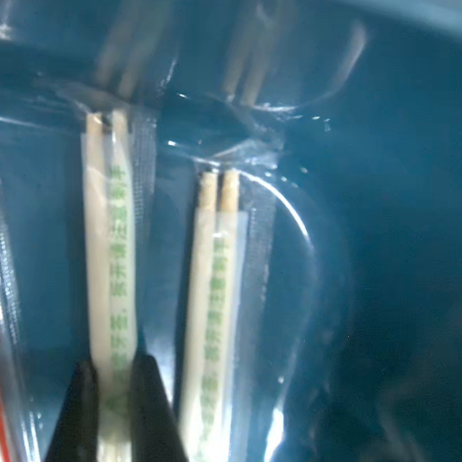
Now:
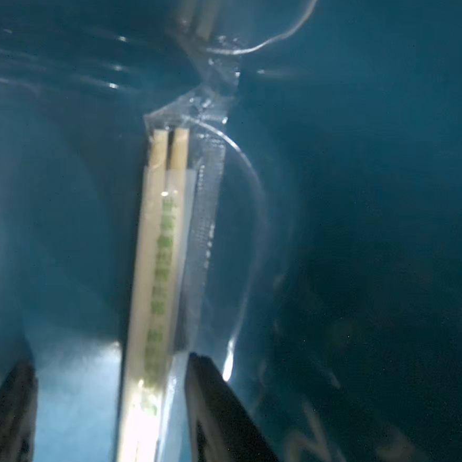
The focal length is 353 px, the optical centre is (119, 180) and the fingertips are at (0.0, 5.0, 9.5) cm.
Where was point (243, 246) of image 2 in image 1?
[292, 297]
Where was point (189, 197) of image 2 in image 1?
[241, 239]
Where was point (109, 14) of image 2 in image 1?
[161, 78]
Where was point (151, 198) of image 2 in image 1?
[203, 239]
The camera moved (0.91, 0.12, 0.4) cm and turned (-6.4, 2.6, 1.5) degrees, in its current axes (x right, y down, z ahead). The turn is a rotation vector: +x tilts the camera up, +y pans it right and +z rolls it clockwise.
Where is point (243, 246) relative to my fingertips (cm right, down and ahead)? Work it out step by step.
In image 1: (292, 297)
Lens distortion: small
With the camera's turn undone = (292, 297) rotated by (6.4, -2.6, -1.5) degrees = (270, 249)
Shift in x = 270 - 243 = 27 px
Pixels from centre = 270 - 119 = 151 px
Depth = (focal length × move right - pixels from centre × move ahead) / shift = (353 × 0.91 - 151 × 0.4) / 27 = (321.23 - 60.4) / 27 = 260.83 / 27 = 9.7 cm
Right of the camera = (x - centre x) × depth / focal length = (243 - 119) × 9.7 / 353 = 3.4 cm
Down from the camera = (y - centre y) × depth / focal length = (246 - 180) × 9.7 / 353 = 1.8 cm
From the fingertips = (right, down, depth) - fingertips = (3.4, 1.8, 9.7) - (0.0, 5.0, 9.5) = (3.4, -3.2, 0.2) cm
Between the fingers? no
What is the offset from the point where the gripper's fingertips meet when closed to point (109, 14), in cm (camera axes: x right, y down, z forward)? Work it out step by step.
In image 1: (161, 78)
Lens distortion: small
With the camera's turn undone = (161, 78) rotated by (6.4, -2.6, -1.5) degrees = (143, 33)
Shift in x = 143 - 109 = 34 px
Pixels from centre = 143 - 119 = 24 px
Depth = (focal length × move right - pixels from centre × move ahead) / shift = (353 × 0.91 - 24 × 0.4) / 34 = (321.23 - 9.6) / 34 = 311.63 / 34 = 9.2 cm
Right of the camera ≈ -0.3 cm
Down from the camera ≈ -4.0 cm
From the fingertips = (right, down, depth) - fingertips = (-0.3, -4.0, 9.2) - (0.0, 5.0, 9.5) = (-0.3, -9.0, -0.3) cm
Between the fingers? no
